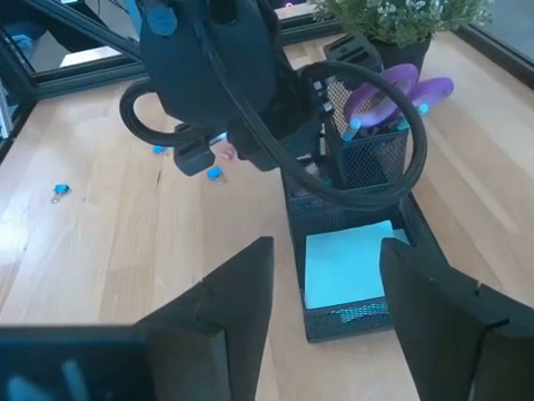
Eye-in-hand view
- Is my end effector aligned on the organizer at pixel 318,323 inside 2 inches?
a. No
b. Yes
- a
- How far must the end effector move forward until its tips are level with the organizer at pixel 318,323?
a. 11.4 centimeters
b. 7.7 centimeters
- a
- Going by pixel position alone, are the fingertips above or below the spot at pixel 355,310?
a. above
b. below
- a
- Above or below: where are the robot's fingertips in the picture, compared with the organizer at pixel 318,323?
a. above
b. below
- a
